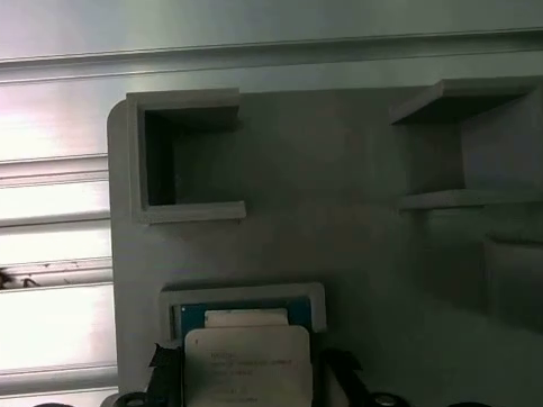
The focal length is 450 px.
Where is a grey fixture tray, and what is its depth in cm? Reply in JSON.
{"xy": [481, 129], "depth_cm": 15.7}
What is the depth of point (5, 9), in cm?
17.5
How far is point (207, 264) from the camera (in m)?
0.167
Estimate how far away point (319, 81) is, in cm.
17.7
